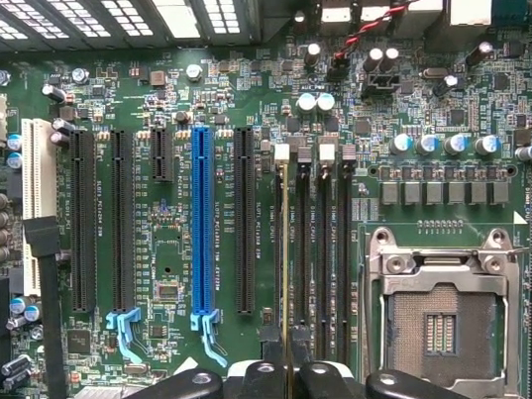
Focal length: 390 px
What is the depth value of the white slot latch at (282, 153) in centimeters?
18 cm

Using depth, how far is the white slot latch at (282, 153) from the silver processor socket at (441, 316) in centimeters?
11 cm

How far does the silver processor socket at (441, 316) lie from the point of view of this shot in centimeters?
19 cm

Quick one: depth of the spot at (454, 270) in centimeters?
19 cm

